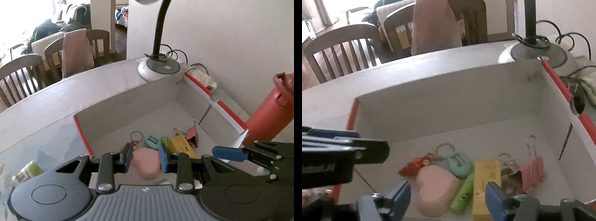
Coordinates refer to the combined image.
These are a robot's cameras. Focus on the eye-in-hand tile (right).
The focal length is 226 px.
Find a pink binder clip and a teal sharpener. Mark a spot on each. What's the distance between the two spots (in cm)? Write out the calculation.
Pink binder clip: at (532, 169), depth: about 25.6 cm
Teal sharpener: at (460, 165), depth: about 30.0 cm
Offset in the image plane: about 8.6 cm
Depth offset = 30.0 - 25.6 = 4.4 cm
Straight-line distance = sqrt(offset in the image plane^2 + depth offset^2) = sqrt(8.6^2 + 4.4^2) = 9.7 cm
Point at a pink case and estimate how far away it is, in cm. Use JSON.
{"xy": [435, 190], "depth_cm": 27.1}
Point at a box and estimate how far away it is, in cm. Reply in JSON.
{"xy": [447, 97], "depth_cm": 31.6}
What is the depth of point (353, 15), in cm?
279.6
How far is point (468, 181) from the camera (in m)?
0.280
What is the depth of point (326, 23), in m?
3.786
